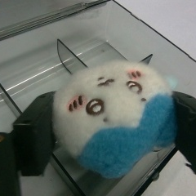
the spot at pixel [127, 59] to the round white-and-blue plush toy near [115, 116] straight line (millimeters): 130
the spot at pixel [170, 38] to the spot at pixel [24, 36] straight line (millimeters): 177
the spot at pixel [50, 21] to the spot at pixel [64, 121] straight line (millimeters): 94
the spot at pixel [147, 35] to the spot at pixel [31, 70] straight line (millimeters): 104
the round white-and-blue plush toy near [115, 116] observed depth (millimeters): 67
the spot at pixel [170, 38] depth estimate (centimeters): 22.5
